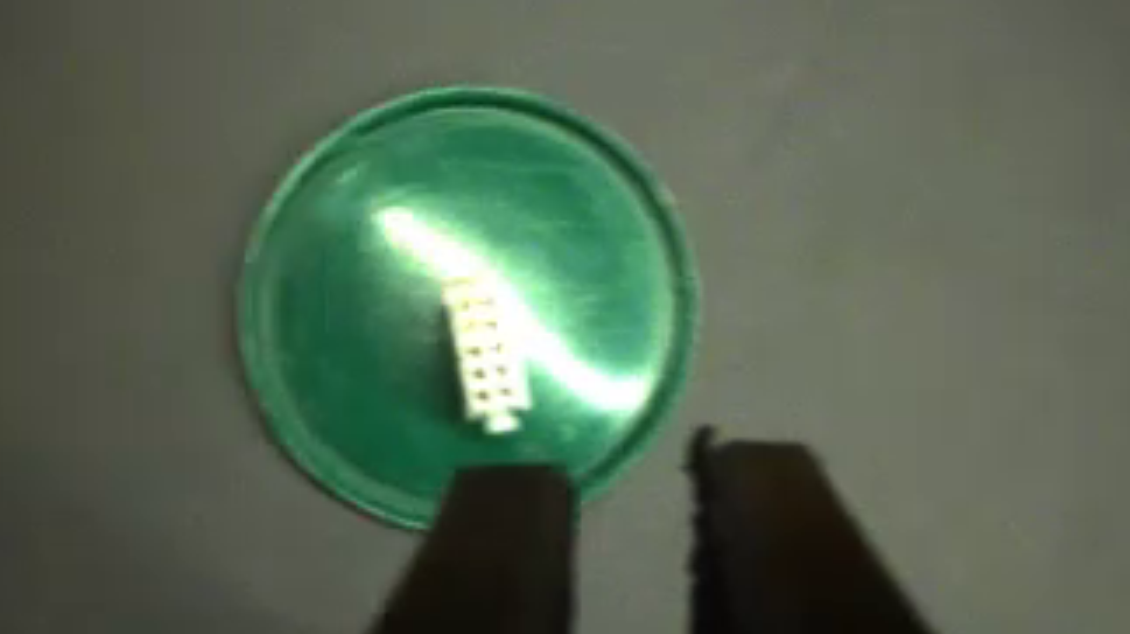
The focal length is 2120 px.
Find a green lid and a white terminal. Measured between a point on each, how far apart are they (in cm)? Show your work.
Green lid: pixel (561, 211), depth ≈ 37.1 cm
White terminal: pixel (477, 355), depth ≈ 36.3 cm
Gap in the image plane ≈ 2.9 cm
Depth gap = 37.1 - 36.3 = 0.8 cm
Straight-line distance = √(gap in the image plane² + depth gap²) = √(2.9² + 0.8²) = 3.0 cm
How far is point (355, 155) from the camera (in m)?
0.363
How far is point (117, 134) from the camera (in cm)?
35.2
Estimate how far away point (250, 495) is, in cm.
35.8
